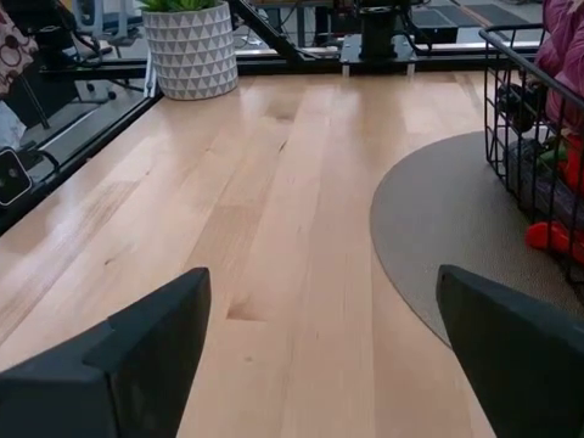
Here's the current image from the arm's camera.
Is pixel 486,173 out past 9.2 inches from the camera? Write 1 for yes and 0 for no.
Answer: 1
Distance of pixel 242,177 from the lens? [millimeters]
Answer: It's about 410 millimeters away.
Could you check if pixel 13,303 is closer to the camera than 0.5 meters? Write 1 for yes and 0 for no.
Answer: 1
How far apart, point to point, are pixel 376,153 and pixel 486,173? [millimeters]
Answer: The distance is about 113 millimeters.
